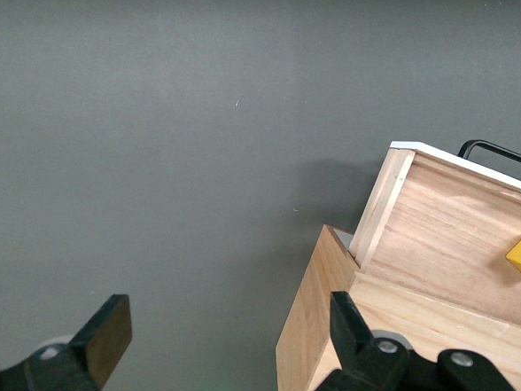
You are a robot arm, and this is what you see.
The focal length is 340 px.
Q: Does the end effector need a leftward or rightward shift to align with the black handle near column 490, row 146?
A: Right.
Q: For the gripper to line up with the black handle near column 490, row 146, what vertical move in the tool frame is needed (cm)?
A: Up 8.8 cm.
Q: Please report the distance between the lens and the black handle near column 490, row 146. Use cm.
A: About 44.0 cm.
